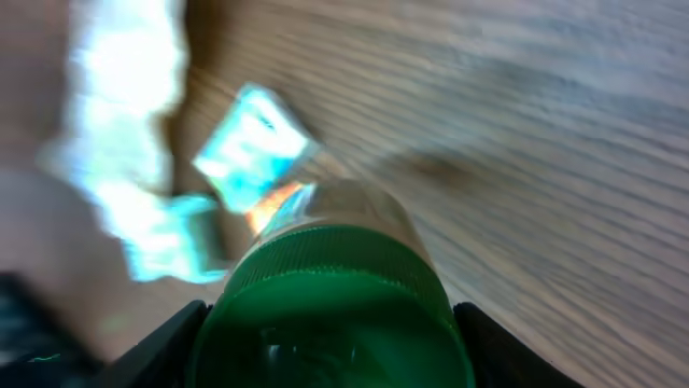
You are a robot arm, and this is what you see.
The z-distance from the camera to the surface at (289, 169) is 23.2 centimeters.
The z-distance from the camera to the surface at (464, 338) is 8.9 centimeters.
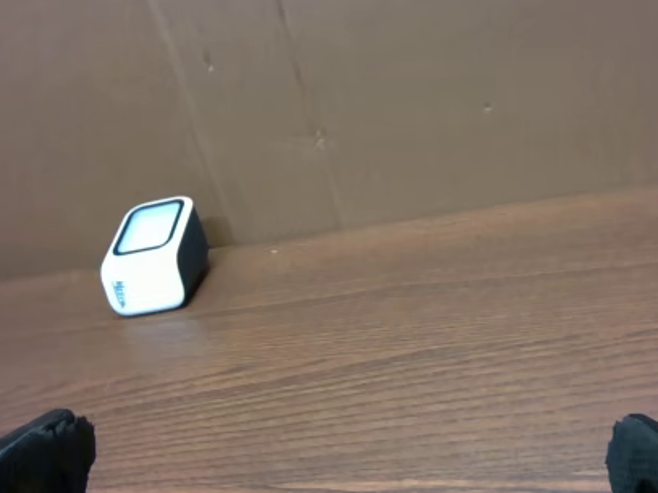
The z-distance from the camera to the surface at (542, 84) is 53.2 centimeters.
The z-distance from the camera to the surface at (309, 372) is 41.8 centimeters.
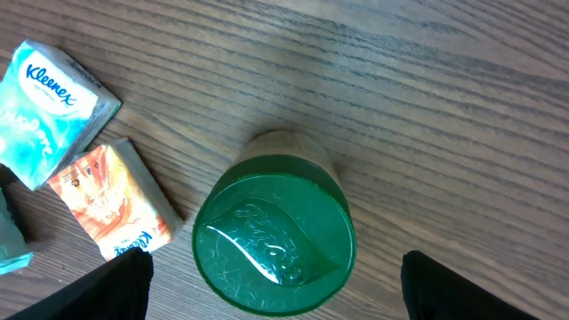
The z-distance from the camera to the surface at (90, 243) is 22.0 centimeters.
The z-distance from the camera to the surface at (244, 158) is 12.6 centimeters.
